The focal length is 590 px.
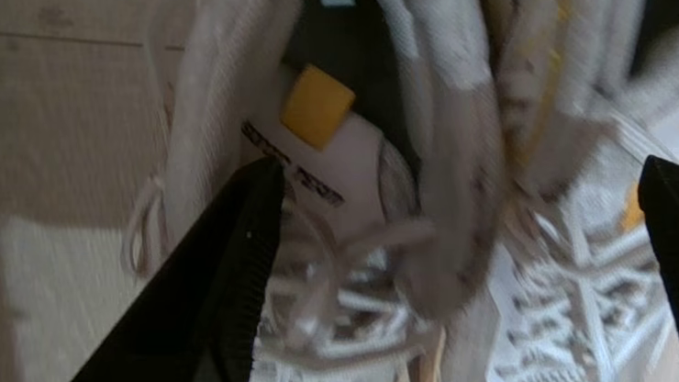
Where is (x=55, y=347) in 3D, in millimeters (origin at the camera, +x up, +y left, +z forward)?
(-75, 135, 302)

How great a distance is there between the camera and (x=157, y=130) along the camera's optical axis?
26.6 cm

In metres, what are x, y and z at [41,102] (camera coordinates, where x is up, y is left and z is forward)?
(0.037, 0.123, 0.263)

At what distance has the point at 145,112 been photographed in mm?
264

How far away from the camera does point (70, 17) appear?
0.25 metres

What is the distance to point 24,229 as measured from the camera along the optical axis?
11.10 inches

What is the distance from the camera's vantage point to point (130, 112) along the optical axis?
0.26 m

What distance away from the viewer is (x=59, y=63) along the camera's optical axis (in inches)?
10.16

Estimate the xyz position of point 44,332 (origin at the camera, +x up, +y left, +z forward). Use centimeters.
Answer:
(-6.7, 13.9, 29.9)

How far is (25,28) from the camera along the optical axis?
0.833ft

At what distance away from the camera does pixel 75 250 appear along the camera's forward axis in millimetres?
285

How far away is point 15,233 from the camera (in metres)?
0.28
